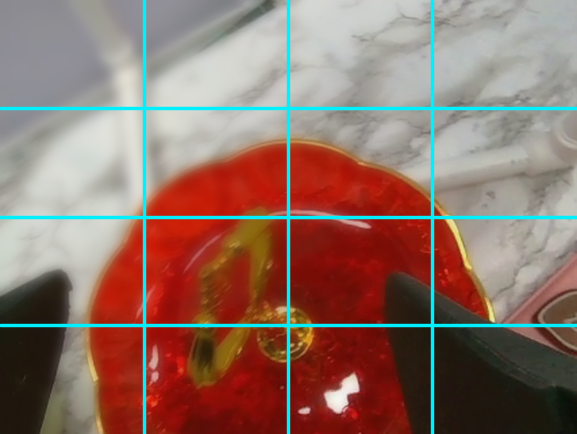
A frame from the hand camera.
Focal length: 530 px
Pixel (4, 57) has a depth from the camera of 46.5 cm.
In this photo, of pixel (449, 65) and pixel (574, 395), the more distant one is pixel (449, 65).
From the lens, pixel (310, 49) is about 53.9 cm away.
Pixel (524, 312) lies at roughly 43.2 cm from the camera.
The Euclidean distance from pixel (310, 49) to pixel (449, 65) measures 13.6 cm.
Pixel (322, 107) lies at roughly 51.5 cm from the camera.
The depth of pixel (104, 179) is 51.5 cm.
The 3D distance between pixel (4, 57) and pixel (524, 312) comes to 50.1 cm.
